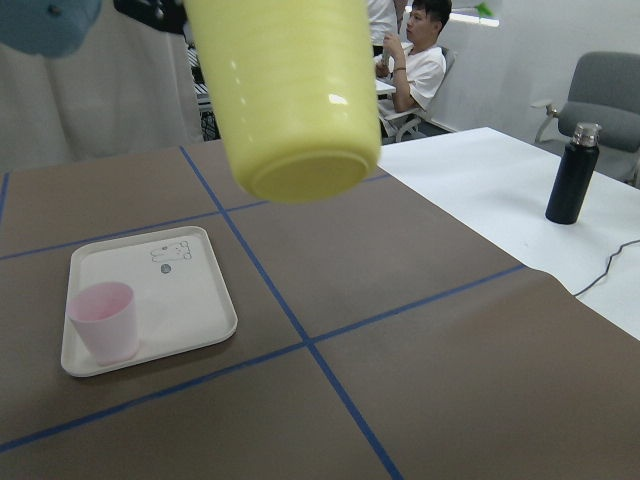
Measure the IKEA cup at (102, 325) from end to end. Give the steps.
Real size ≈ 10.1 cm
Endpoints: (98, 284), (106, 364)
Size in pixels = √((106 - 98)² + (364 - 284)²) = 80 px
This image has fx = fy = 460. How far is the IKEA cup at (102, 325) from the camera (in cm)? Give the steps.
Depth = focal length · real size / size in pixels = 460 · 10.1 / 80 = 58.1 cm
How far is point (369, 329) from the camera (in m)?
0.637
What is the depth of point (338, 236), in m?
0.843
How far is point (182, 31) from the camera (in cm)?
27.9
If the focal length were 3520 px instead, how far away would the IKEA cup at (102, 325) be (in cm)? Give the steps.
Depth = focal length · real size / size in pixels = 3520 · 10.1 / 80 = 444.4 cm
